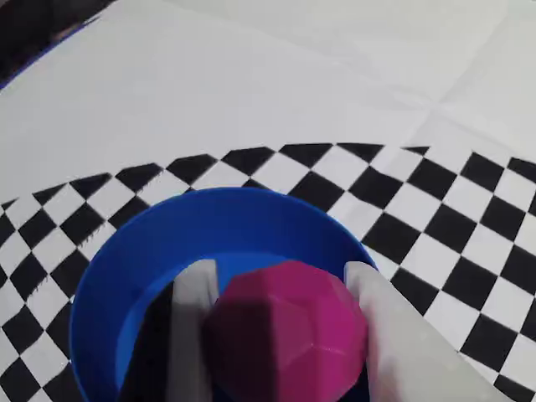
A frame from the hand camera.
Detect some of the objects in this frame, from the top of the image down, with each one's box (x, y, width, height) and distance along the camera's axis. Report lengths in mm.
- black white checkerboard: [0, 144, 536, 258]; 194 mm
- blue plastic bowl: [70, 188, 304, 214]; 177 mm

